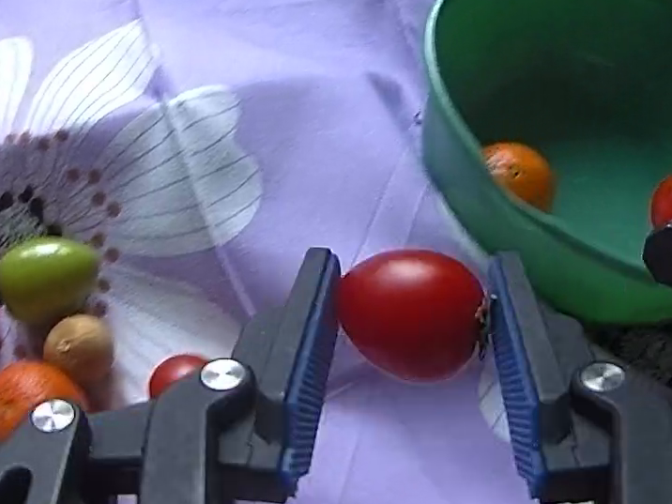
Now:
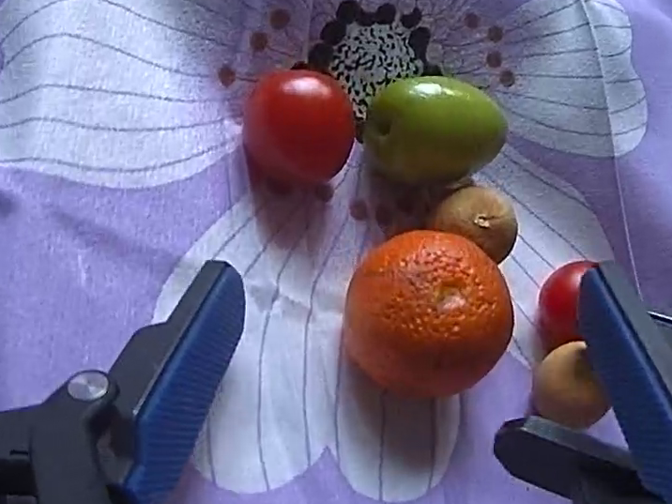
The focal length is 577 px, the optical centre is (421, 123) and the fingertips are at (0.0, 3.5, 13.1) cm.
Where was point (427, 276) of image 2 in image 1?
out of view
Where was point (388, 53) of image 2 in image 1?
[18, 228]
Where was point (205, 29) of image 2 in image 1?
out of view
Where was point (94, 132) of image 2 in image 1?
out of view
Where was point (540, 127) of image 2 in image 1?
[146, 241]
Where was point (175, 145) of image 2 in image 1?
out of view
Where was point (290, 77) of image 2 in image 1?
out of view
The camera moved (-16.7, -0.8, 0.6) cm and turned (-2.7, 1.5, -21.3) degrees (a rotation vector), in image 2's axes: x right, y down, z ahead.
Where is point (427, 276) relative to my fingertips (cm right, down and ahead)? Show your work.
Same point in image 1: out of view, so can't triangulate
Estimated depth ≈ 12.9 cm
Right of the camera = (x - centre x) × depth / focal length = (427 - 421) × 12.9 / 577 = 0.1 cm
Down from the camera = (y - centre y) × depth / focal length = (276 - 123) × 12.9 / 577 = 3.4 cm
Offset = (right, down, depth) - fingertips = (0.1, 3.4, 12.9) - (0.0, 3.5, 13.1) = (0.1, -0.1, -0.2) cm
Would the fingertips close on that exact spot? yes
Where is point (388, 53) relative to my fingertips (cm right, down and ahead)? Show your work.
Same point in image 1: (18, 228)
Lens distortion: too large to triangulate
Estimated depth ≈ 18.7 cm
Right of the camera = (x - centre x) × depth / focal length = (388 - 421) × 18.7 / 577 = -1.1 cm
Down from the camera = (y - centre y) × depth / focal length = (53 - 123) × 18.7 / 577 = -2.3 cm
Offset = (right, down, depth) - fingertips = (-1.1, -2.3, 18.7) - (0.0, 3.5, 13.1) = (-1.1, -5.8, 5.6) cm
Would the fingertips close on that exact spot? no
